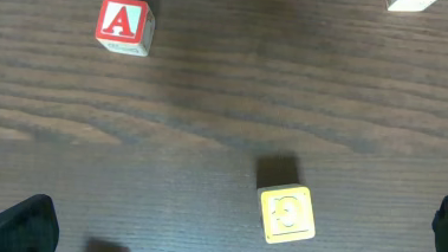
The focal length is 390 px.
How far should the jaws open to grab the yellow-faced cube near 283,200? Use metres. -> 0.029 metres
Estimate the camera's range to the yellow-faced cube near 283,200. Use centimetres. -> 23.2 centimetres
